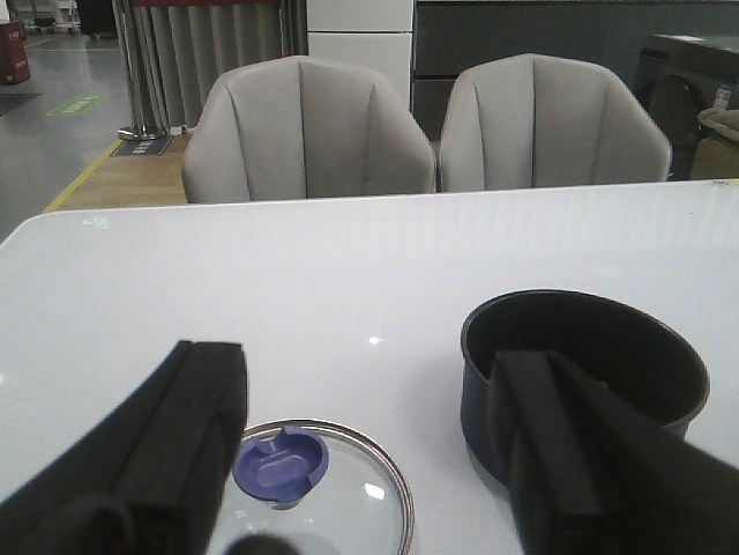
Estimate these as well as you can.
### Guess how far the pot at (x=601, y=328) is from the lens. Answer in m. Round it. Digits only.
0.48

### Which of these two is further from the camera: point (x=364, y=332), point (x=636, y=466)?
point (x=364, y=332)

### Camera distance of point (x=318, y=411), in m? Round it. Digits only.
0.48

